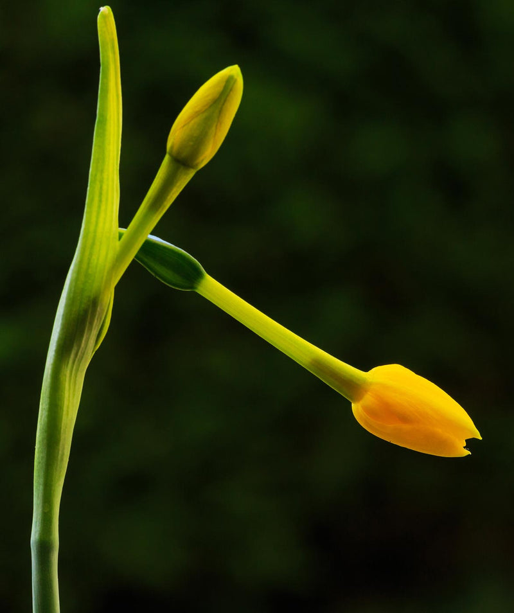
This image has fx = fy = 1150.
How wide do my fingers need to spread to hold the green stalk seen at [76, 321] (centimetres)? 0.6 centimetres.
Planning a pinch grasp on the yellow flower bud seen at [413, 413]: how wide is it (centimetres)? 0.9 centimetres.
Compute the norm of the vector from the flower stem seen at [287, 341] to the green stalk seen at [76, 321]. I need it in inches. 1.2 inches.
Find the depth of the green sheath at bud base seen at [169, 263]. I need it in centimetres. 15.5 centimetres.
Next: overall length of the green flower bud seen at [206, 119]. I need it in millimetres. 14 millimetres.
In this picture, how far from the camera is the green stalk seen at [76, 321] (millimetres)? 144 millimetres.
